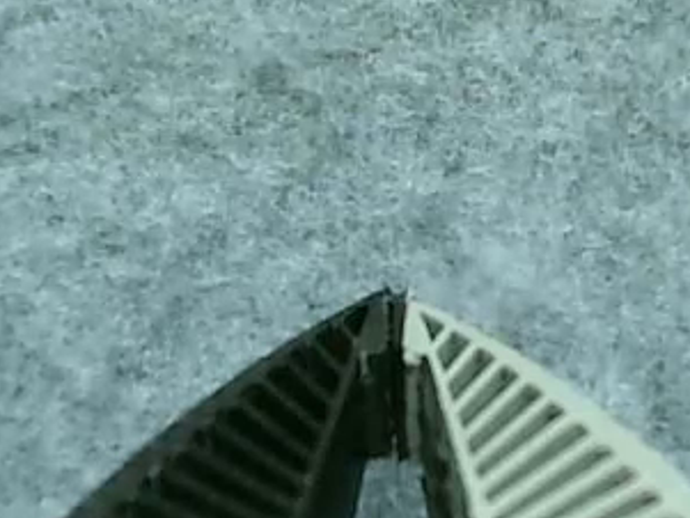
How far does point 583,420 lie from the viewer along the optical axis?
100mm

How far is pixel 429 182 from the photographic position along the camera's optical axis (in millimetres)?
133

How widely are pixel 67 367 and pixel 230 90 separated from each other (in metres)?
0.041

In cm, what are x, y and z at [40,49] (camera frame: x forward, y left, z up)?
(13.7, 3.9, 2.7)

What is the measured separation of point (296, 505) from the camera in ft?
0.321

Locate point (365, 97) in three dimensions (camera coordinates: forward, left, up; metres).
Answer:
(0.133, -0.003, 0.021)

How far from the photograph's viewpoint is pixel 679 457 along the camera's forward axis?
0.431 ft

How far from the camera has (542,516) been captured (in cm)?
9.0

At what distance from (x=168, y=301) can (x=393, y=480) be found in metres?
0.036

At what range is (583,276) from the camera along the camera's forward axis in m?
0.132

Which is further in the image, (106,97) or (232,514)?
(106,97)

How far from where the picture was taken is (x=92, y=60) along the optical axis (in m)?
0.136

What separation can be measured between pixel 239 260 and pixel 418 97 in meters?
0.031

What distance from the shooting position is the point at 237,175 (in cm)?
13.5

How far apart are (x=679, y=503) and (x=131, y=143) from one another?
82 mm

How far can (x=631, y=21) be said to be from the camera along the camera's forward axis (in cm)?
13.0

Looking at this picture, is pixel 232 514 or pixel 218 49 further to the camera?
pixel 218 49

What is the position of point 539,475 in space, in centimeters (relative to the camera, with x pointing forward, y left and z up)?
(9.5, -1.8, -2.0)

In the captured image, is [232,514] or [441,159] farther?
[441,159]

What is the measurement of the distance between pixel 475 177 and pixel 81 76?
0.172 feet

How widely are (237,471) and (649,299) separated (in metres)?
0.059
